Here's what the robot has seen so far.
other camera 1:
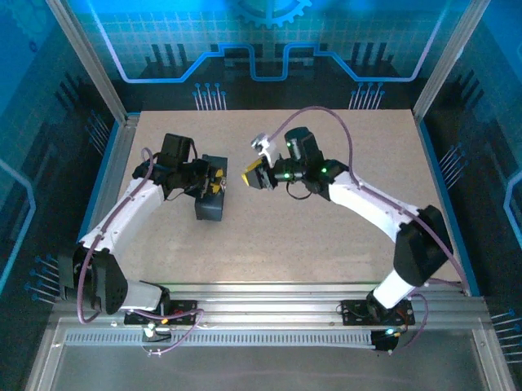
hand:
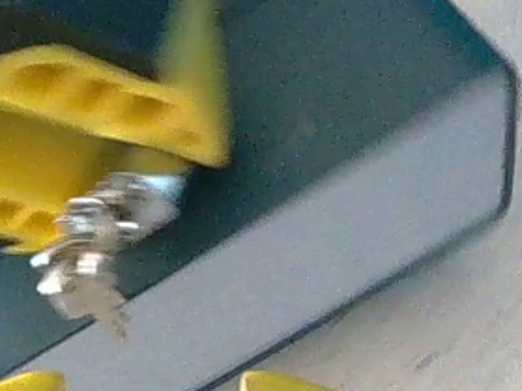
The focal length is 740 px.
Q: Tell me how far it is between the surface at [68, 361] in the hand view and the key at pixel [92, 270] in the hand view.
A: approx. 2.0 inches
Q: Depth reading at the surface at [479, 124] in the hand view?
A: approx. 8.4 inches
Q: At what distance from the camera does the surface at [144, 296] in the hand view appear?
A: approx. 7.8 inches
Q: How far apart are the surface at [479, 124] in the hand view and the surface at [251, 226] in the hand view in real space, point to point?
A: approx. 2.8 inches
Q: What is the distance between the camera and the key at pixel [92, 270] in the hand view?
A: approx. 6.8 inches
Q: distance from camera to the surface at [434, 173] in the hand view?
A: approx. 8.8 inches
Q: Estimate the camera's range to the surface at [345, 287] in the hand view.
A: approx. 10.6 inches
